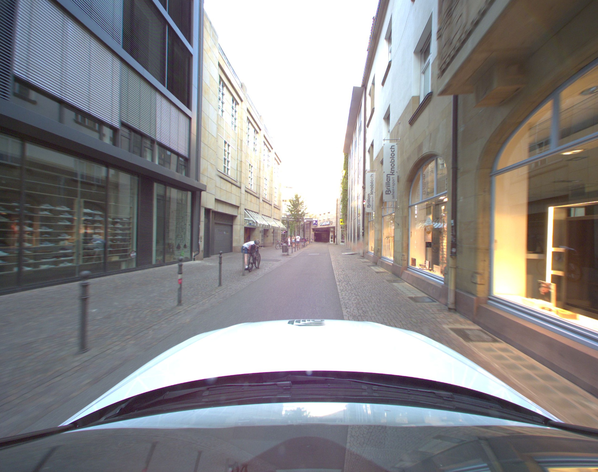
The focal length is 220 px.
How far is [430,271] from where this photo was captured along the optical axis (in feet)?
19.9

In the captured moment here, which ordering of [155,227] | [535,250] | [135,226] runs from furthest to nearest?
[155,227] → [135,226] → [535,250]

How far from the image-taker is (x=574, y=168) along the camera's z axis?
5.15 metres

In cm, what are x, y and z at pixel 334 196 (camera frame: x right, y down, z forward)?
(568, -677, 4066)

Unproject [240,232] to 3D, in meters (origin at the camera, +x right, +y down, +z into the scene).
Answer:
(-5.37, -0.15, 19.03)

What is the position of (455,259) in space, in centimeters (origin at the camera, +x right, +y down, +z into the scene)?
(304, 49, 445)

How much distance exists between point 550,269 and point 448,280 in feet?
4.60

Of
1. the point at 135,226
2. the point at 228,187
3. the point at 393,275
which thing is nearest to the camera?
the point at 393,275

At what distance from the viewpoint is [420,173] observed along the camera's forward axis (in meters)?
6.83

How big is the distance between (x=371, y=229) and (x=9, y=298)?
15.5 metres

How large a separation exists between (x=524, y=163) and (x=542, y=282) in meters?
1.87

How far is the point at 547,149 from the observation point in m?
2.80

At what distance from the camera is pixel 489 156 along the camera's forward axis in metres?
3.80

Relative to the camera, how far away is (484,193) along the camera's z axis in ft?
12.8

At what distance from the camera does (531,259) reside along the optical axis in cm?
413

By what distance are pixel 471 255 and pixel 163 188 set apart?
1184 cm

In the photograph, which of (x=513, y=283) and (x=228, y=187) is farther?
(x=228, y=187)

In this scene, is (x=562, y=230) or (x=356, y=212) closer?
(x=562, y=230)

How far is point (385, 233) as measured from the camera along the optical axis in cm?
1162

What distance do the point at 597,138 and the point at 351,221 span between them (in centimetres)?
2240

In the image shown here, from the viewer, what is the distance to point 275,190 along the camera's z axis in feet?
105

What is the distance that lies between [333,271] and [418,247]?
336 cm

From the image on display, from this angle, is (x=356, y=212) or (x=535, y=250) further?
(x=356, y=212)
